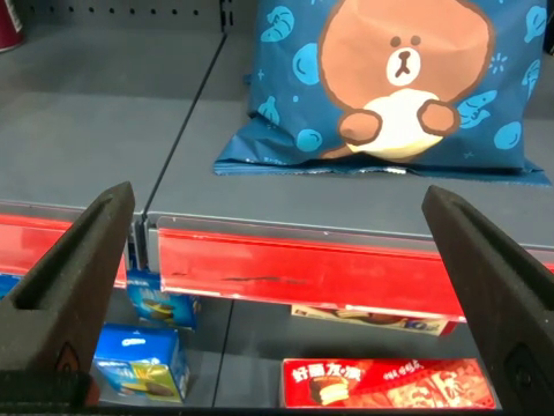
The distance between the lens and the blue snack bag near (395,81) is 20.4 cm.
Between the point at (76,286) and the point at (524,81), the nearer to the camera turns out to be the point at (76,286).
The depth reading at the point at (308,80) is 20.6 cm.
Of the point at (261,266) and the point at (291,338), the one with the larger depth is the point at (291,338).
